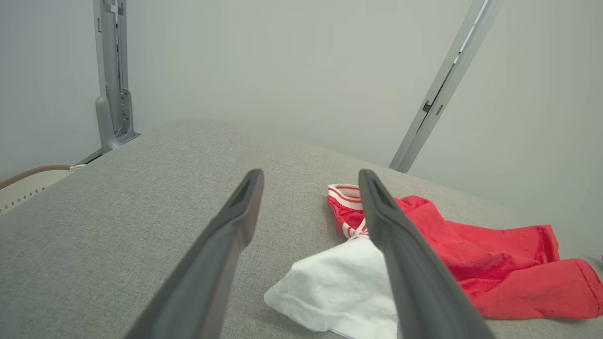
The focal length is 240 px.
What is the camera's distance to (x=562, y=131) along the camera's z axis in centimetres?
73.2

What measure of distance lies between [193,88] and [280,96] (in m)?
0.296

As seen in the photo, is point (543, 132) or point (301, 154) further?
point (543, 132)

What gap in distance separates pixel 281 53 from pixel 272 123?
225 mm

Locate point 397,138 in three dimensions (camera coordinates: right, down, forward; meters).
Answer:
(0.326, -0.107, 0.804)

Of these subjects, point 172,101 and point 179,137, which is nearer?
point 179,137

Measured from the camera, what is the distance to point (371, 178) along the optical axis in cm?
9.7

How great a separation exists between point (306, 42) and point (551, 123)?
2.705ft

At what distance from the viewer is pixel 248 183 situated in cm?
9.3

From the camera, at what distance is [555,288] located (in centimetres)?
27.6

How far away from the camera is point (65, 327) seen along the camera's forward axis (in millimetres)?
166

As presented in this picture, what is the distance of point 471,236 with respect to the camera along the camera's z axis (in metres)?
0.357

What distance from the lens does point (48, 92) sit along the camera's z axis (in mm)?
516

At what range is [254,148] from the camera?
437 mm

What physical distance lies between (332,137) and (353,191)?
50.6cm

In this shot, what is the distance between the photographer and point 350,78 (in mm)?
727

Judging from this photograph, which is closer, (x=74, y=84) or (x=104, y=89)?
(x=74, y=84)

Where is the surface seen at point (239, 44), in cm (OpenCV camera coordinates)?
(-18.7, -38.2, 70.9)

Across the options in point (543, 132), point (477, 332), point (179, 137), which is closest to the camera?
point (477, 332)

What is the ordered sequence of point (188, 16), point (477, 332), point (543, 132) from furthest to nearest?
point (543, 132)
point (188, 16)
point (477, 332)

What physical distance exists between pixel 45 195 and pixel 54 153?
18.41 inches

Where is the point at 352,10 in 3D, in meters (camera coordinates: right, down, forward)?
(0.141, -0.444, 0.644)

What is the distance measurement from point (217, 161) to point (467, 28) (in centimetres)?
75.4
